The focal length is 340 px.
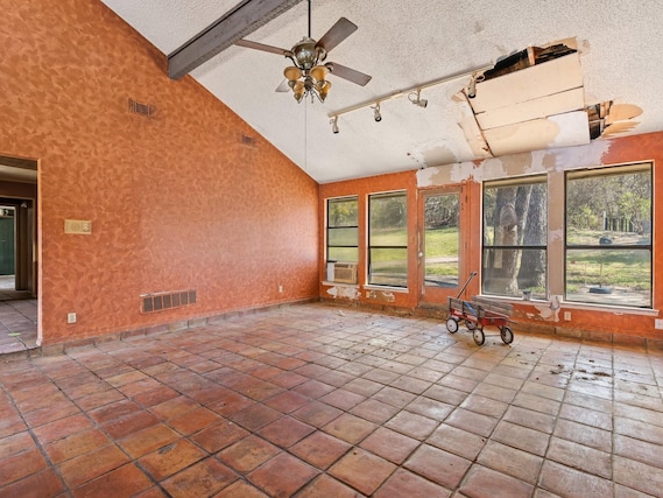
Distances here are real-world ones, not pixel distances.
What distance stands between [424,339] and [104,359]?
3.81 metres

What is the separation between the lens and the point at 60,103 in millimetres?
3924

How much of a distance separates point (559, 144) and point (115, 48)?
6027 mm

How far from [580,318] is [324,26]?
4994mm

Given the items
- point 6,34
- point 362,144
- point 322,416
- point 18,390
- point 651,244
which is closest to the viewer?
point 322,416

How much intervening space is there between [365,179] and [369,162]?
24.3 inches

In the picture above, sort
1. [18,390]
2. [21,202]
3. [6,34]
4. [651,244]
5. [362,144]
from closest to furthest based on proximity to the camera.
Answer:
[18,390], [6,34], [651,244], [362,144], [21,202]

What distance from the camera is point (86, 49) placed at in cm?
411

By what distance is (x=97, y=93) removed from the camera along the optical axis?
420cm

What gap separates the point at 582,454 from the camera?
204cm

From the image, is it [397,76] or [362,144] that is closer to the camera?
[397,76]

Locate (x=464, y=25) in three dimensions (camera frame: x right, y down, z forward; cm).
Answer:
(129, -217, 327)

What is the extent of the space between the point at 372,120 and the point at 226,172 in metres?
2.50

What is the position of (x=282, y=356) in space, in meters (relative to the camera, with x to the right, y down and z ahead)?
(-0.55, 1.21, 3.82)

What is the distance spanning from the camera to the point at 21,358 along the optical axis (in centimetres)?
368

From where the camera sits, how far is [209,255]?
5447 millimetres

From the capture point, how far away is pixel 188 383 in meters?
3.11

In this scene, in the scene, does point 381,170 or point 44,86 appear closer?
point 44,86

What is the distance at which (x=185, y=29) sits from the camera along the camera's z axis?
14.1 feet

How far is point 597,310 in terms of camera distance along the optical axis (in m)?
4.54

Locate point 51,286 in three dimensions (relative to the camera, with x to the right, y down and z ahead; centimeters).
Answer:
(-319, 43, 389)

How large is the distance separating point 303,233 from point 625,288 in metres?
5.32
